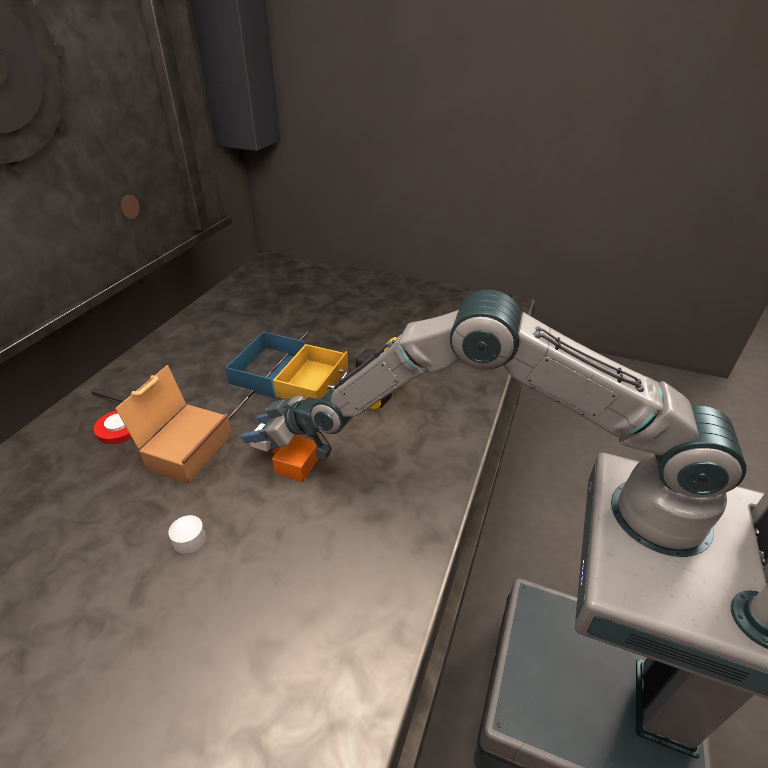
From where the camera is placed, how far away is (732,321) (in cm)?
250.2

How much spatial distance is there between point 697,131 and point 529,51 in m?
0.763

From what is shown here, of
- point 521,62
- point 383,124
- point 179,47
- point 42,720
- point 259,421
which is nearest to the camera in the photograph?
point 42,720

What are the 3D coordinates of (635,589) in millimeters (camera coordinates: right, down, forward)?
(387, 317, 800)

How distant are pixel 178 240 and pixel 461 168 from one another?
138.5 centimetres

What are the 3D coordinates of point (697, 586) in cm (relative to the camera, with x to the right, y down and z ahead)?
(48.6, 31.4, 80.5)

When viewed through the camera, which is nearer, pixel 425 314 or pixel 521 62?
pixel 425 314

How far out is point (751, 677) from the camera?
2.423 ft

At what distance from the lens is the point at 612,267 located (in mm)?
2556

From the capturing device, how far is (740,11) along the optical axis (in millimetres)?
1872

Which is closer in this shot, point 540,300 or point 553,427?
point 553,427

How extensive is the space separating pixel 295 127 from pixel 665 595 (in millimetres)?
2700

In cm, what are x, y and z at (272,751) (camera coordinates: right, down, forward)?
(-15.3, 50.6, 71.5)

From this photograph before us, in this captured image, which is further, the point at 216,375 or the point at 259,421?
the point at 216,375

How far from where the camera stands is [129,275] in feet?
5.830

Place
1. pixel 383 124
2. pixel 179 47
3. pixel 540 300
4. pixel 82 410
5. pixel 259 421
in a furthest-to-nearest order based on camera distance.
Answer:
pixel 540 300 → pixel 383 124 → pixel 179 47 → pixel 82 410 → pixel 259 421

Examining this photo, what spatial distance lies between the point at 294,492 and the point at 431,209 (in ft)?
6.709

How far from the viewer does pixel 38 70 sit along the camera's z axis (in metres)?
1.317

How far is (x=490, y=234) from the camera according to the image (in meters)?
2.679

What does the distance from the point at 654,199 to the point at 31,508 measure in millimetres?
2538

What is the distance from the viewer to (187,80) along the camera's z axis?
184.4 cm

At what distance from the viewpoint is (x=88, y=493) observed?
41.81 inches

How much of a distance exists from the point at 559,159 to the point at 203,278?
1.903m
